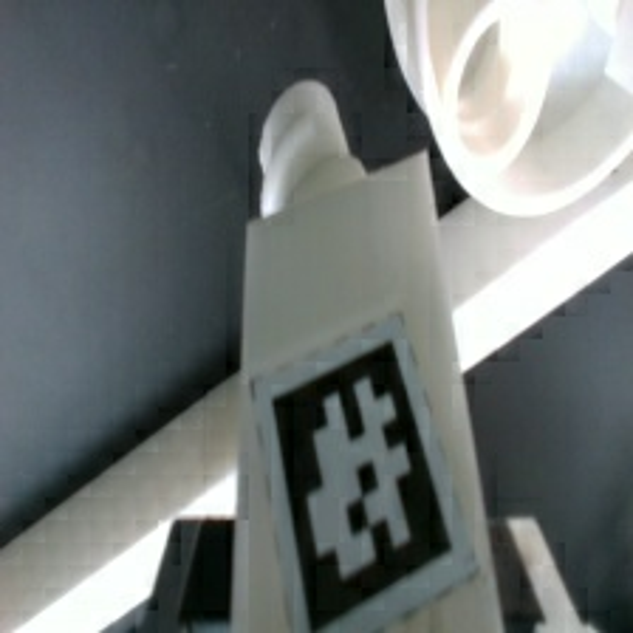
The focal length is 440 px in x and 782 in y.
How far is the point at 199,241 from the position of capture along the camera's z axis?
0.548ft

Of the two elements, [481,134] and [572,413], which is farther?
[572,413]

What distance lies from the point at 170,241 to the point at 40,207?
0.042 meters

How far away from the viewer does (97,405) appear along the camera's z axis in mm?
185

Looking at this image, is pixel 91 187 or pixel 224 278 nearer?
pixel 91 187

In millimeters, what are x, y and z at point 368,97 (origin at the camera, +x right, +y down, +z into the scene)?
(17, -43, 159)

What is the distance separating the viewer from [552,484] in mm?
271

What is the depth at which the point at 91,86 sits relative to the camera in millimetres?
140

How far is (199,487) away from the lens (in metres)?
0.177

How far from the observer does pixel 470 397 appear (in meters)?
0.227

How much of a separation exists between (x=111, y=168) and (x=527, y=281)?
147mm

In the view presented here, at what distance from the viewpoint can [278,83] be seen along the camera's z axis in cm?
15.1

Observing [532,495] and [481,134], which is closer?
[481,134]

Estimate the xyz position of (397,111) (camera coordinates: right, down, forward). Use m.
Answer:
(0.028, -0.041, 0.163)

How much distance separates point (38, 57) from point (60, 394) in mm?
78

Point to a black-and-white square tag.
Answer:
(354,467)

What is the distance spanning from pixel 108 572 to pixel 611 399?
26.0 centimetres

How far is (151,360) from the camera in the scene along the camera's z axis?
18.2 centimetres
